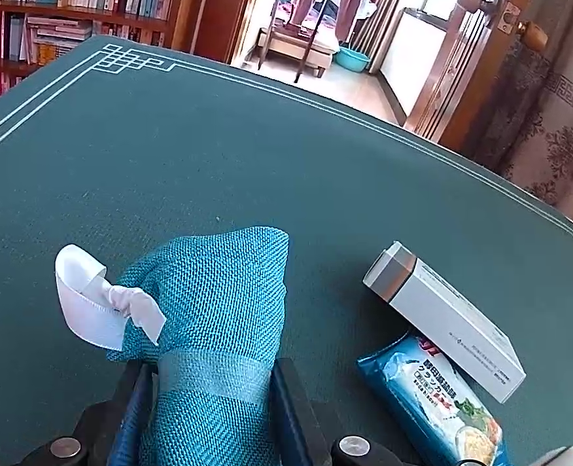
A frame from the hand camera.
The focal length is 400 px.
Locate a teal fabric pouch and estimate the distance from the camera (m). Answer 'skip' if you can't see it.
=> 211,362, 0.10 m
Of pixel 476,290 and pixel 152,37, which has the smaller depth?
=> pixel 476,290
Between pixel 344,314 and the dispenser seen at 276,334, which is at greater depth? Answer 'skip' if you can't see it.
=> skip
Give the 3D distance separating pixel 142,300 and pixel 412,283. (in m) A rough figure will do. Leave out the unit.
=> 0.13
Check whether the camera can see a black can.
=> No
